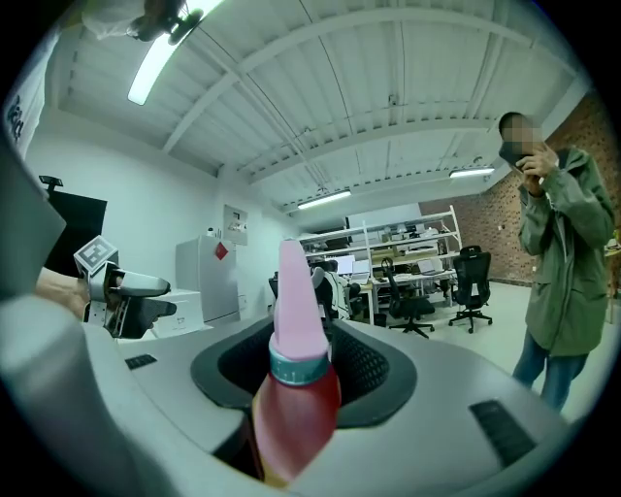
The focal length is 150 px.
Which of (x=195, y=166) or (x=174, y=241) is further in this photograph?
(x=195, y=166)

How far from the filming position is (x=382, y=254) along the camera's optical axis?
2.614 meters

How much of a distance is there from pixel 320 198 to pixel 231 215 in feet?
5.394

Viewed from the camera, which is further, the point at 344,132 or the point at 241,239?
the point at 241,239

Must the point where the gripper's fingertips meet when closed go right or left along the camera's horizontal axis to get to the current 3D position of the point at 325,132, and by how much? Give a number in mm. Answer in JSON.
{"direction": "right", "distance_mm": 223}

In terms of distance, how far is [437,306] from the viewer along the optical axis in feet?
6.717

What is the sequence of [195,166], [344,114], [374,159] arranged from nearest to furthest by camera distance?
[344,114] < [195,166] < [374,159]

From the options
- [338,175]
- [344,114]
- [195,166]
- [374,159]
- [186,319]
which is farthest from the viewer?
[338,175]

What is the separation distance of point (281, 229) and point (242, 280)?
1.811 m

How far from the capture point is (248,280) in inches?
85.96

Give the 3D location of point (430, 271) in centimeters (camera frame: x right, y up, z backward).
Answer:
(201.1, -42.7, -201.6)

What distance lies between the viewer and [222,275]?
139.7 centimetres

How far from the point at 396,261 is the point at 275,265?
7.879 ft

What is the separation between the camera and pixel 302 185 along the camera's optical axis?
297.0 centimetres

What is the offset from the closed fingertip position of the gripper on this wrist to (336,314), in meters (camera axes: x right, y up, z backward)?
(0.303, -0.704, -1.415)

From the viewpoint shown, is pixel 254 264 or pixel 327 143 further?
pixel 254 264

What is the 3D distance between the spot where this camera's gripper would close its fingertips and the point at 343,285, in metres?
1.570

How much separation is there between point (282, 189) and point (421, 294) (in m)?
3.288

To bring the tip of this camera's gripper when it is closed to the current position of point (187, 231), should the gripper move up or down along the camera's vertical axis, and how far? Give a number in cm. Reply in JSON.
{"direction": "up", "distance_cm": 23.6}

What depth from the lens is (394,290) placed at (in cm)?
165.2

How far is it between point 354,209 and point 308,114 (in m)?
2.452

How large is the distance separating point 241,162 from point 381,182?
110.64 inches

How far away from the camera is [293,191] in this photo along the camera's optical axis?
10.398ft

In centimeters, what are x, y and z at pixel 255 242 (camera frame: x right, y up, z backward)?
(-93.1, 6.1, -245.1)

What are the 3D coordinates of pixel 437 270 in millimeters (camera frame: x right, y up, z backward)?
(2178, -421, -2019)

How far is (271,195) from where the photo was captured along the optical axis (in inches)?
127.07

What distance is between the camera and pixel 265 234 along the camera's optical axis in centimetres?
286.7
